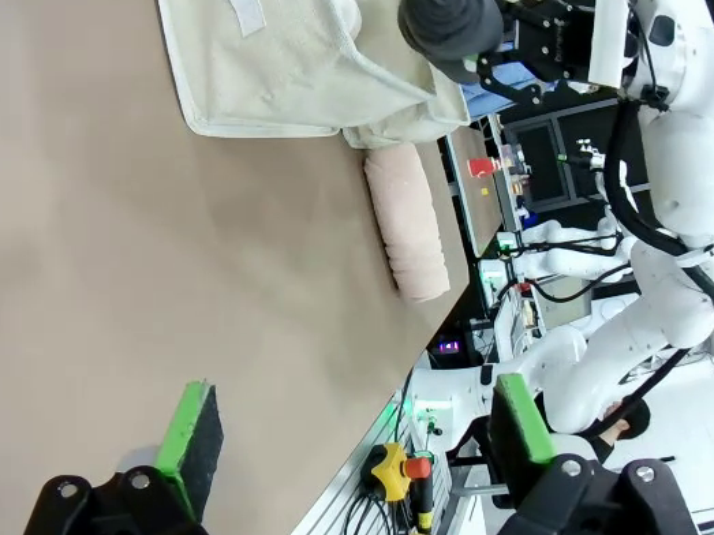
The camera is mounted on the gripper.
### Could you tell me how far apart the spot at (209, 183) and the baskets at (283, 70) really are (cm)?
10.3 centimetres

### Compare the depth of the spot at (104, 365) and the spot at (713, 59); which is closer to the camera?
The spot at (104, 365)

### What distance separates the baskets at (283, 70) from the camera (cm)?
31.3 centimetres

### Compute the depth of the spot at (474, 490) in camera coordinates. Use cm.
120.5 centimetres

